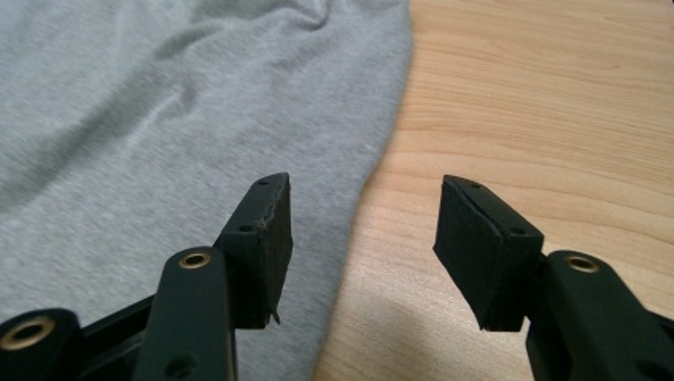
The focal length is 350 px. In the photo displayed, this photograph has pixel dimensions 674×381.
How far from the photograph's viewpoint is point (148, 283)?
0.135m

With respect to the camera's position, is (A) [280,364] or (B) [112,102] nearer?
(A) [280,364]

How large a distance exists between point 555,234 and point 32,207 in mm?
232

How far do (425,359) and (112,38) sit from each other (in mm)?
282

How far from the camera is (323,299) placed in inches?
4.95

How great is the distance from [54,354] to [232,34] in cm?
21.9

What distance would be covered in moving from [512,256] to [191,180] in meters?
0.142

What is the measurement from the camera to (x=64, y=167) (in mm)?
168

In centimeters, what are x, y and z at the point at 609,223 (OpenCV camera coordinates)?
(11.6, 1.4, 14.5)

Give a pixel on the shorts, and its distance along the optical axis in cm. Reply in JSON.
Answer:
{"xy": [174, 102], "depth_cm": 18.6}

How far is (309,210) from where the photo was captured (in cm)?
14.8

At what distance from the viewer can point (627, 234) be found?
0.466 ft

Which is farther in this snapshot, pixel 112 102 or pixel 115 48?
pixel 115 48

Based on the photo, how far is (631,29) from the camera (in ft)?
0.765

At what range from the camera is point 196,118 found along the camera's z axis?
181mm

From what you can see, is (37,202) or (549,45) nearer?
(37,202)

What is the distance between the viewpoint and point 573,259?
68 millimetres

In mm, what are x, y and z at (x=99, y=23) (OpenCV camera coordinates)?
(-177, -125, 256)
